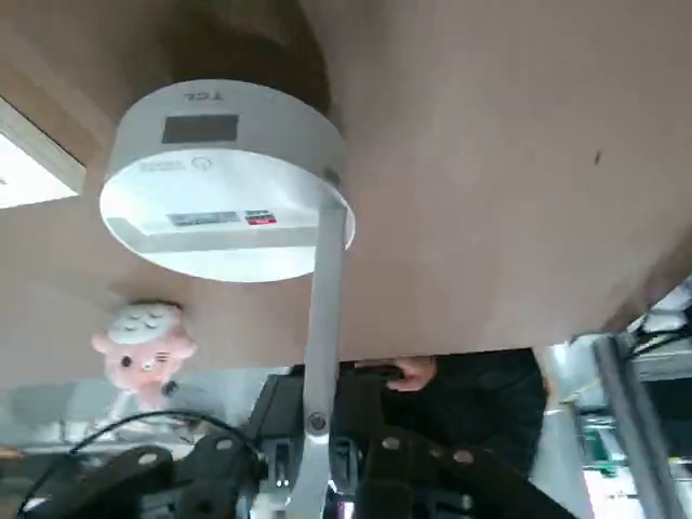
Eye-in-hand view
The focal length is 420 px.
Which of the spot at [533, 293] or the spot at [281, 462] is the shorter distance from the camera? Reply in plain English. The spot at [281, 462].
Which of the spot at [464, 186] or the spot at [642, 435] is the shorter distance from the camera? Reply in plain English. The spot at [464, 186].
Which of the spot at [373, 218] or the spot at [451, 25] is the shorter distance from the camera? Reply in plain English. The spot at [451, 25].
